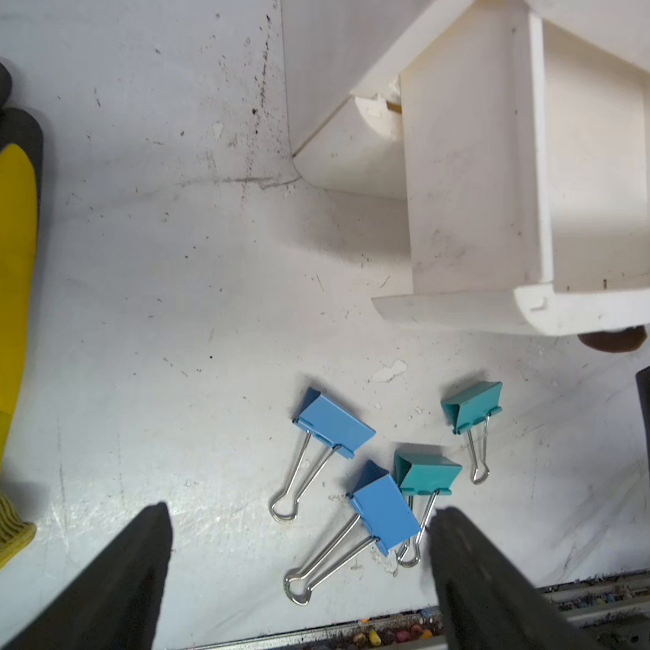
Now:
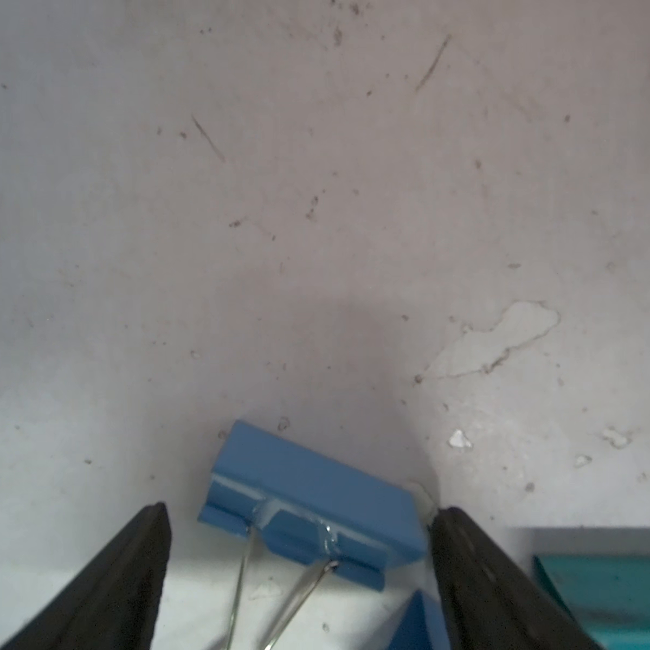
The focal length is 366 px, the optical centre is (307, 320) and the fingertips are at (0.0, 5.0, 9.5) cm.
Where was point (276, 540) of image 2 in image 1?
[323, 431]
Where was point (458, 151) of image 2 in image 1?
[388, 310]
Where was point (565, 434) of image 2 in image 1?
[405, 407]
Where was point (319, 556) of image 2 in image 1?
[337, 438]
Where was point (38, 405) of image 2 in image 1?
[229, 368]
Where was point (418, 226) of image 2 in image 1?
[375, 329]
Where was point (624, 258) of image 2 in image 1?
[424, 352]
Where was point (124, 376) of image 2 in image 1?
[270, 362]
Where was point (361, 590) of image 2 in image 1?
[344, 459]
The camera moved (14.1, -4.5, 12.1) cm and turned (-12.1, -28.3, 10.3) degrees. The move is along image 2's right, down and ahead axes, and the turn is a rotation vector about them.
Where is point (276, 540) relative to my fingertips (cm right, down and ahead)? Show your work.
Match in image 1: (323, 431)
Lens distortion: small
Without the rotation = (323, 431) rotated by (12.1, 28.3, -10.3) degrees = (536, 338)
Disparity in x = 536 - 276 = 260 px
Pixels from centre = 536 - 307 = 229 px
Depth = (focal length * move right - pixels from centre * move ahead) / disparity = (366 * 14.1 - 229 * 12.1) / 260 = (5160.6 - 2770.9) / 260 = 2389.7 / 260 = 9.2 cm
Right of the camera ≈ -0.8 cm
Down from the camera ≈ 5.2 cm
Offset = (right, down, depth) - fingertips = (-0.8, 5.2, 9.2) - (0.0, 5.0, 9.5) = (-0.8, 0.2, -0.3) cm
Is that point where the fingertips would close? yes
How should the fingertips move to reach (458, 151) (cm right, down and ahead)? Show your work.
Match in image 1: (388, 310)
Lens distortion: small
Without the rotation = (388, 310) rotated by (12.1, 28.3, -10.3) degrees = (618, 175)
Disparity in x = 618 - 458 = 160 px
Pixels from centre = 618 - 307 = 311 px
Depth = (focal length * move right - pixels from centre * move ahead) / disparity = (366 * 14.1 - 311 * 12.1) / 160 = (5160.6 - 3763.1) / 160 = 1397.5 / 160 = 8.7 cm
Right of the camera ≈ 3.6 cm
Down from the camera ≈ -3.8 cm
Offset = (right, down, depth) - fingertips = (3.6, -3.8, 8.7) - (0.0, 5.0, 9.5) = (3.6, -8.8, -0.8) cm
Is that point where the fingertips would close? no
